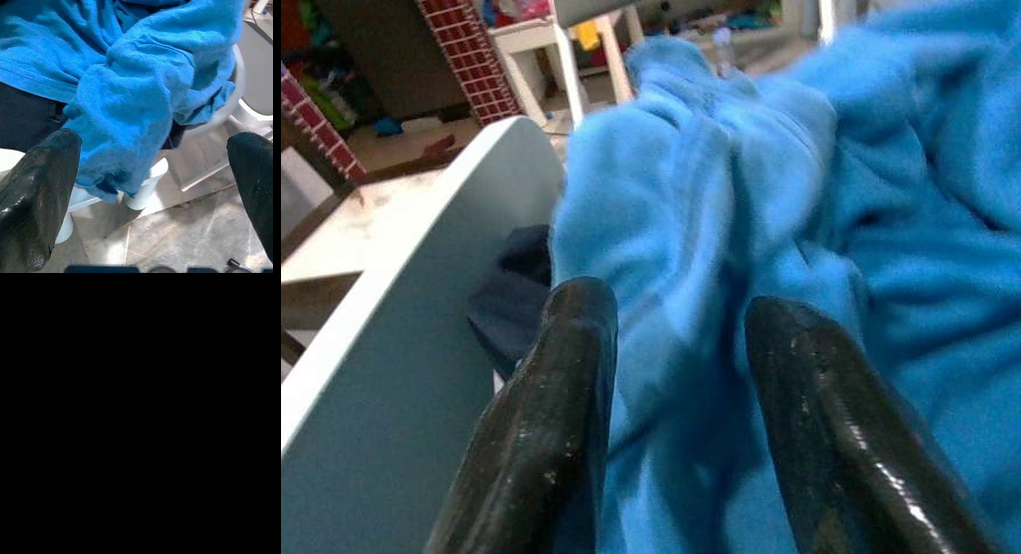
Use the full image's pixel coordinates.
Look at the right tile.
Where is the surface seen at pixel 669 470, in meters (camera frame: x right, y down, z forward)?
(0.003, 0.047, 0.111)

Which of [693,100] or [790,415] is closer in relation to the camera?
[790,415]

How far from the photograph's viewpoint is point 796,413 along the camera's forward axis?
7.1 centimetres

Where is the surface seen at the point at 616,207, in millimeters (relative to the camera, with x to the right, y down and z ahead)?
(-12, -21, 146)

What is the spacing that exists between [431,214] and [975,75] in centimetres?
27.7

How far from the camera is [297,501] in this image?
0.19 meters

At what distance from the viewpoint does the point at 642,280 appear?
13.5 cm

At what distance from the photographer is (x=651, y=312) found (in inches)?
4.87

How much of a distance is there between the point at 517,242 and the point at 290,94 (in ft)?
3.10

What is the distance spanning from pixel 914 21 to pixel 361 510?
0.32 m

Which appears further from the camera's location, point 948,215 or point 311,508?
point 311,508

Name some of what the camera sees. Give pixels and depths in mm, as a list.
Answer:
- pale blue panel (410, 312): 253 mm
- dark garment (510, 310): 235 mm

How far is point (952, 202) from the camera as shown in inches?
6.31

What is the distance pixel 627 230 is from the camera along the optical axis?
14.3 centimetres

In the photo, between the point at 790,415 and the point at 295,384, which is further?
the point at 295,384

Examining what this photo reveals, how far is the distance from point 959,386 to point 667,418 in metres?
0.08

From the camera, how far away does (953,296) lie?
14.5cm

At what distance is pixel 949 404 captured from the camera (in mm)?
125
